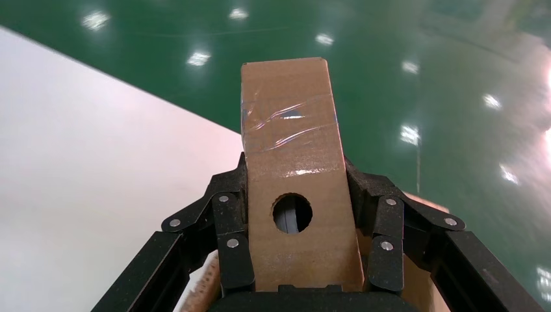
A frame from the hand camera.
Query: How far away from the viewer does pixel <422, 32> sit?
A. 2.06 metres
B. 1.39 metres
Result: A. 2.06 metres
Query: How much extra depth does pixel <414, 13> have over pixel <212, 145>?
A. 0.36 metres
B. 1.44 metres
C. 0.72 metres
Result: B. 1.44 metres
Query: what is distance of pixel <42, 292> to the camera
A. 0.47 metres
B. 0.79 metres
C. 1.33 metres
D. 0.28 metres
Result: A. 0.47 metres
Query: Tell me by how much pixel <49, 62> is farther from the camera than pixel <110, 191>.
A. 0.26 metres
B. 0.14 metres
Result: B. 0.14 metres
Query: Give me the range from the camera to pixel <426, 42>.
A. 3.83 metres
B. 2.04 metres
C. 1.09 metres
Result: B. 2.04 metres
